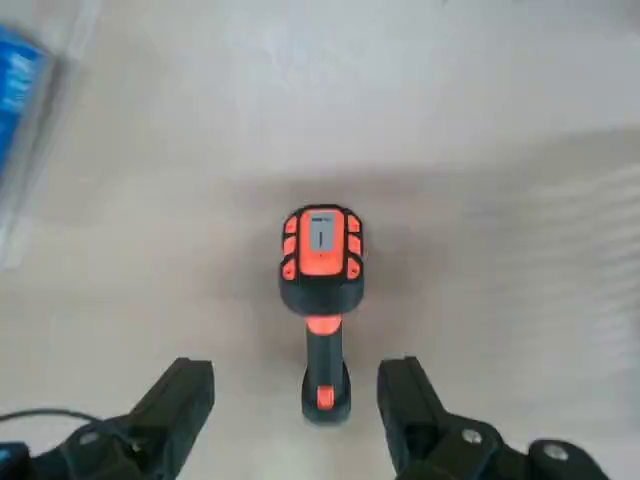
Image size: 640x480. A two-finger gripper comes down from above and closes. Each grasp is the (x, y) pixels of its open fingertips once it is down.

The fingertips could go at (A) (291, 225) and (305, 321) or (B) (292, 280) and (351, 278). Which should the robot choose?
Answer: A

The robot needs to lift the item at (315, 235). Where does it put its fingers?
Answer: [[279, 243], [362, 306]]

